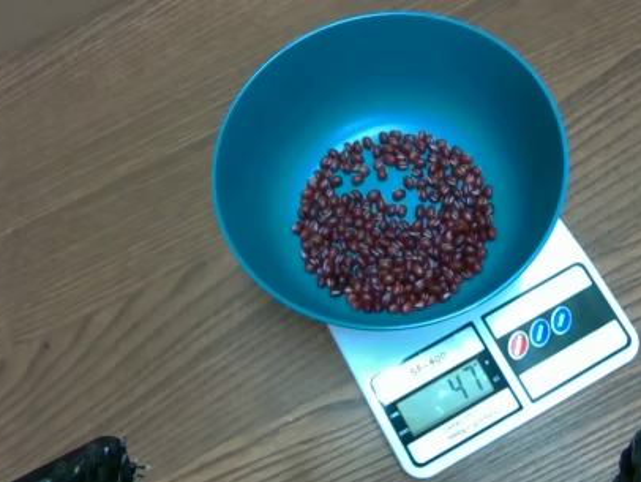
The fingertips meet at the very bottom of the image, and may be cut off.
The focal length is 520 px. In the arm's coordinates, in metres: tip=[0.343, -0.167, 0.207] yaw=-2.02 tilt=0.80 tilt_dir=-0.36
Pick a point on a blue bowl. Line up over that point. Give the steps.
Blue bowl: pixel (406, 71)
Where the gripper would land: (410, 466)
Error right in the picture ≈ 0.002 m
Error up in the picture ≈ 0.211 m
Picture right, in the arm's axes = (cos(yaw), sin(yaw)) = (cos(-2.02), sin(-2.02)) = (-0.434, -0.901)
Picture up, in the arm's axes = (-sin(yaw), cos(yaw)) = (0.901, -0.434)
Move = error right * picture right + error up * picture up = 0.002 * (-0.434, -0.901) + 0.211 * (0.901, -0.434) = (0.189, -0.093) m
New position = tip + move = (0.343, -0.167) + (0.189, -0.093) = (0.532, -0.260) m
Distance to move = sqrt(0.189^2 + (-0.093)^2) = 0.211 m
Lined up to begin with (within 0.02 m)? 0.211 >= 0.02, so no
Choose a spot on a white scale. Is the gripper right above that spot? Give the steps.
White scale: pixel (460, 378)
Where the gripper would land: (410, 466)
Error right in the picture ≈ 0.028 m
Error up in the picture ≈ 0.047 m
Picture right, in the arm's axes = (cos(yaw), sin(yaw)) = (cos(-2.02), sin(-2.02)) = (-0.434, -0.901)
Picture up, in the arm's axes = (-sin(yaw), cos(yaw)) = (0.901, -0.434)
Move = error right * picture right + error up * picture up = 0.028 * (-0.434, -0.901) + 0.047 * (0.901, -0.434) = (0.030, -0.046) m
New position = tip + move = (0.343, -0.167) + (0.030, -0.046) = (0.373, -0.213) m
Distance to move = sqrt(0.030^2 + (-0.046)^2) = 0.055 m
Lined up (within 0.02 m)? 0.055 >= 0.02, so no
